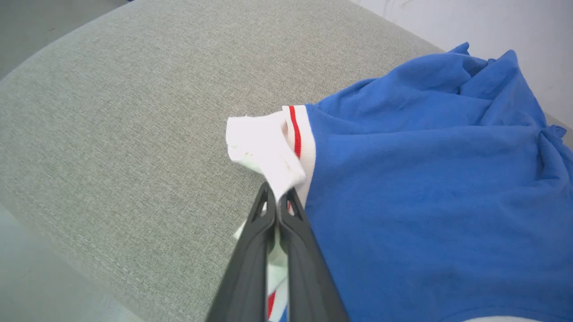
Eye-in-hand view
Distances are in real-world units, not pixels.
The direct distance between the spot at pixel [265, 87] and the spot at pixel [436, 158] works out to 16.1 cm.
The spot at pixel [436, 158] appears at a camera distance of 17.9 cm.
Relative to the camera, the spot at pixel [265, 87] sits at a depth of 21.3 cm.
